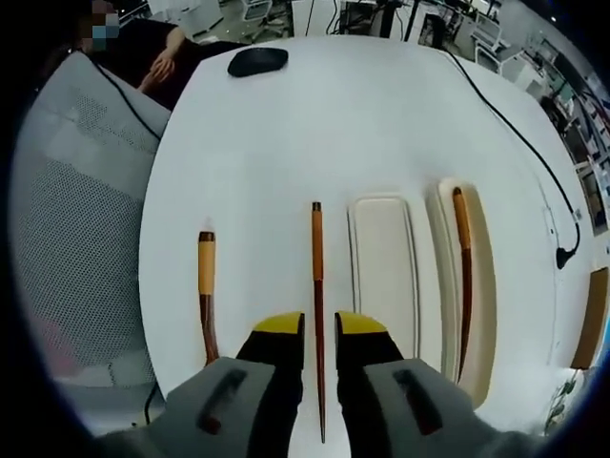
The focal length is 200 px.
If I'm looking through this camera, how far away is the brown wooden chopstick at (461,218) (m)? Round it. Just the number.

0.15

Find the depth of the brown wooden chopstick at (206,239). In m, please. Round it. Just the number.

0.16

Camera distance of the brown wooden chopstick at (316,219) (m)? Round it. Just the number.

0.17

